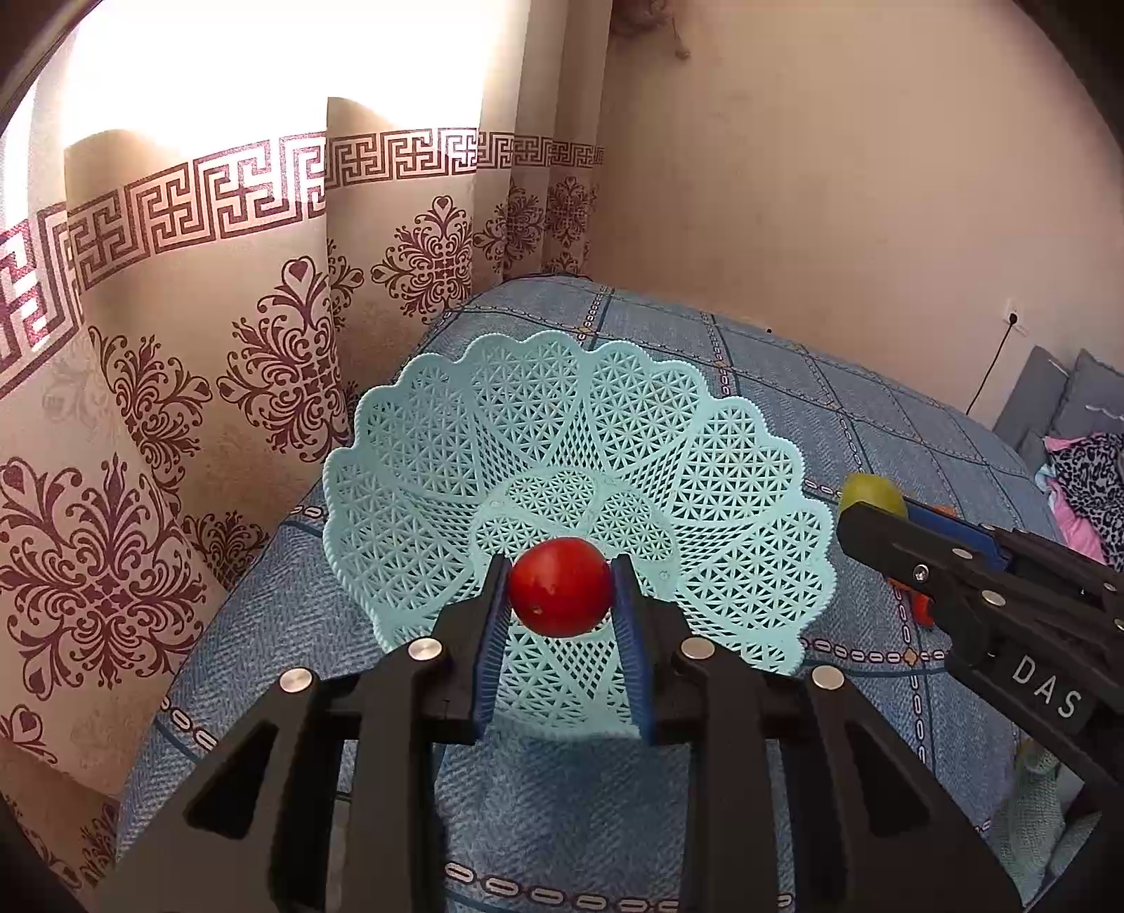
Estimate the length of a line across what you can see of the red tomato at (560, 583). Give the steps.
Physical size ≈ 2.7 cm
Edges: (560, 538), (560, 637)
Apparent size = 637 - 538 = 99 px
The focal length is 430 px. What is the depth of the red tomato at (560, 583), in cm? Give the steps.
Distance from the camera = focal length × physical size / apparent size = 430 × 2.7 / 99 = 11.7 cm
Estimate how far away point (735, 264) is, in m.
1.083
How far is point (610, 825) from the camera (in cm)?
11.6
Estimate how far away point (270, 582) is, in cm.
16.5
